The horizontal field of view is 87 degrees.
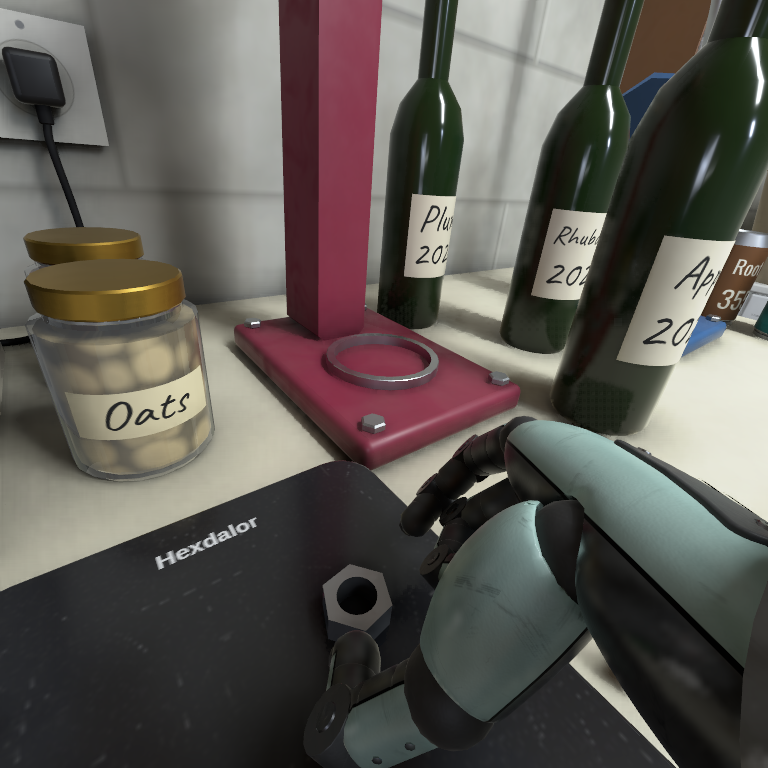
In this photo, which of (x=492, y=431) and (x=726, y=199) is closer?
(x=492, y=431)

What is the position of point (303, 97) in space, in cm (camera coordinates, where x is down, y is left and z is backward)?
(-20.3, 5.7, -28.7)

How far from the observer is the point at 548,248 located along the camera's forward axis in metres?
0.38

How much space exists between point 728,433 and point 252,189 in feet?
1.70

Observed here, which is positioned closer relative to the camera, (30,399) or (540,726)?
(540,726)

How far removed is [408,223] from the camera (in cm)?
40.9

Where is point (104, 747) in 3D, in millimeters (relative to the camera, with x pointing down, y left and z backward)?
(100, 77, -111)

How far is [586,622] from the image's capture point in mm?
62

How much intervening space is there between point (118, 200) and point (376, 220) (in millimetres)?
317

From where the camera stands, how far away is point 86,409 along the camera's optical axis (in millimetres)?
195

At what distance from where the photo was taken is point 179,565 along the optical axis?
6.34 inches

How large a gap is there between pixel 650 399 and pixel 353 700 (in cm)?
28.4

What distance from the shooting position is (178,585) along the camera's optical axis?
0.15 m

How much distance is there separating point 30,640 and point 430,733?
0.14 meters

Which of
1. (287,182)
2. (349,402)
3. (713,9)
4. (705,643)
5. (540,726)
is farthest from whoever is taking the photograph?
(713,9)

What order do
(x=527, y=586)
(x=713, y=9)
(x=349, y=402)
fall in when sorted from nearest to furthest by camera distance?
1. (x=527, y=586)
2. (x=349, y=402)
3. (x=713, y=9)

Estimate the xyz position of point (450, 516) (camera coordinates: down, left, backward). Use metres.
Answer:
(0.047, -0.024, -0.144)

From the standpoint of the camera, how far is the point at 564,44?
2.167 feet

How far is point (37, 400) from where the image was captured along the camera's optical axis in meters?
0.28

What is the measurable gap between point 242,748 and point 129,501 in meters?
0.14

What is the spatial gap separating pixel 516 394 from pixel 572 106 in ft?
0.83

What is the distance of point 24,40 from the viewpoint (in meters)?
0.31

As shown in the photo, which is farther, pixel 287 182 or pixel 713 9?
pixel 713 9
